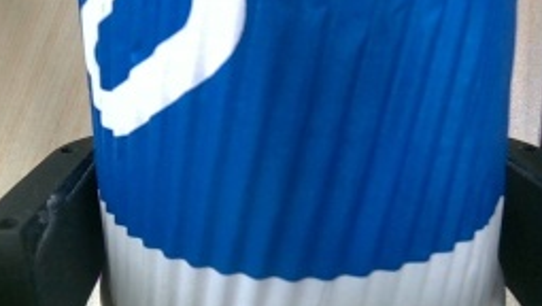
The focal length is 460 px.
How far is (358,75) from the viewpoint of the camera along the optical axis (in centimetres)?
4.6

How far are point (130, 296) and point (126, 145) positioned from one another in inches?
0.88

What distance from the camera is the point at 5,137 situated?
141 mm

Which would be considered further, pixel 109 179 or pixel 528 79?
pixel 528 79

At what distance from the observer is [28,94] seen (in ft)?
0.470

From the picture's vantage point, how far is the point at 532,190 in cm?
7.0

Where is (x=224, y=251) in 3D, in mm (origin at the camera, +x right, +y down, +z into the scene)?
(-5, 11, 53)

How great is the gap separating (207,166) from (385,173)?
0.019m

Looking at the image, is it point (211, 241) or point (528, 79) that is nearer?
point (211, 241)

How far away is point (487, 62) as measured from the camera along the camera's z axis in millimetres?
52

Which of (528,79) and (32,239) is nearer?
(32,239)

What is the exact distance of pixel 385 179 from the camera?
5.1 centimetres

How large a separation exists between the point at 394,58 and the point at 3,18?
0.150 meters

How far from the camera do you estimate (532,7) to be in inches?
5.54

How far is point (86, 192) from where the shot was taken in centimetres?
7.8

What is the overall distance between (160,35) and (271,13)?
0.012m

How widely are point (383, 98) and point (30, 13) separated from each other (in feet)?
0.470

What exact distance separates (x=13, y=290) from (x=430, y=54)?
0.198ft

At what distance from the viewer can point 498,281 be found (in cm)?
7.3

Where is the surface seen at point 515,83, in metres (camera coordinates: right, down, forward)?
(0.071, -0.020, 0.137)

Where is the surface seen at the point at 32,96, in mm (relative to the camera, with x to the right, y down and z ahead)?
(-76, -18, 143)
